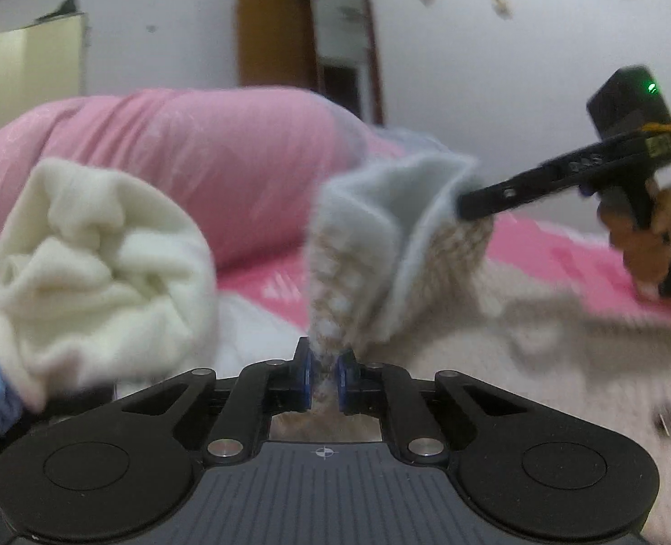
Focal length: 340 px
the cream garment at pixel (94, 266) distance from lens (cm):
22
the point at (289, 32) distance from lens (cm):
200
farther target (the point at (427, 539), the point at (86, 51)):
point at (86, 51)
